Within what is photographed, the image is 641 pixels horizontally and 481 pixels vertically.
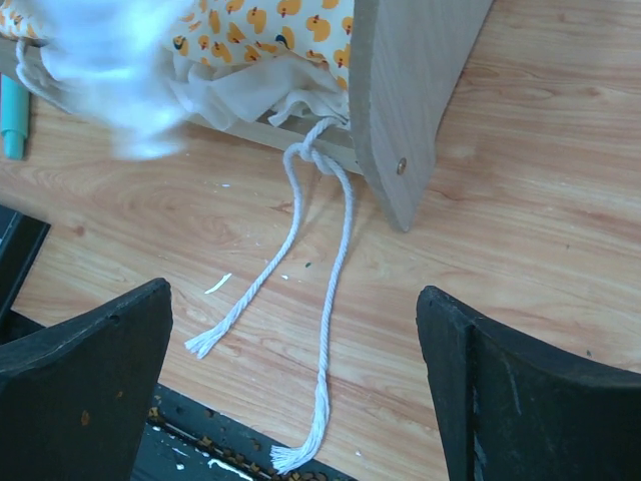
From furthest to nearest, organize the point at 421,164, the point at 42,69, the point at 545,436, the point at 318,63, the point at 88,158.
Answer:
the point at 88,158 > the point at 42,69 > the point at 421,164 > the point at 318,63 > the point at 545,436

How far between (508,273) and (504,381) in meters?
0.297

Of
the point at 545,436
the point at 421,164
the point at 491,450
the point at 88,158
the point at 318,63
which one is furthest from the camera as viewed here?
the point at 88,158

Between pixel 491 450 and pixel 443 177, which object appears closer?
pixel 491 450

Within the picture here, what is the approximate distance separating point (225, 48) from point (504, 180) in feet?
0.827

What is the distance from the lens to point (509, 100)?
0.392 metres

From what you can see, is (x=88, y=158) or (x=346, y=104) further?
(x=88, y=158)

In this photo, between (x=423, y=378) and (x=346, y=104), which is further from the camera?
(x=423, y=378)

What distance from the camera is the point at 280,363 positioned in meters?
0.388

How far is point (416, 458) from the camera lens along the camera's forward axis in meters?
0.335

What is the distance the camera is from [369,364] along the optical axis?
365 mm

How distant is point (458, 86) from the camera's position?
1.347ft

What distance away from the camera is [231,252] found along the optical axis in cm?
43.5

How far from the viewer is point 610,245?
1.104 feet

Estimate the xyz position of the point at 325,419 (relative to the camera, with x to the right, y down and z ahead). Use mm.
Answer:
(4, 150, 361)

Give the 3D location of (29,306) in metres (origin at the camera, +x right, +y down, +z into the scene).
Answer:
(-0.345, 0.078, 0.498)

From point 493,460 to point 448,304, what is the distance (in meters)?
0.042

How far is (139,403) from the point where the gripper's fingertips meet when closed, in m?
0.059

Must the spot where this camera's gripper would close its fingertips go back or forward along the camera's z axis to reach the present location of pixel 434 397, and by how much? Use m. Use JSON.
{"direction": "back", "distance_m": 0.021}

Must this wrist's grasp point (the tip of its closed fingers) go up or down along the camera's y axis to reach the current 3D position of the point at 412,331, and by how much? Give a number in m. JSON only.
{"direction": "down", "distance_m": 0.059}

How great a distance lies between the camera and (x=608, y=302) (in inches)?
12.86

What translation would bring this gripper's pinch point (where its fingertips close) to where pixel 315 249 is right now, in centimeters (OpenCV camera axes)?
(0.5, -0.9, 26.0)

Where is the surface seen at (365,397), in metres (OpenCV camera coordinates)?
(0.037, 0.130, 0.359)

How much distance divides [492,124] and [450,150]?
0.043 meters

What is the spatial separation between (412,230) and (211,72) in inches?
8.38

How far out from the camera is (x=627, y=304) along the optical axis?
12.69 inches

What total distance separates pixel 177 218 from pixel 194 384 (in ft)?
0.575
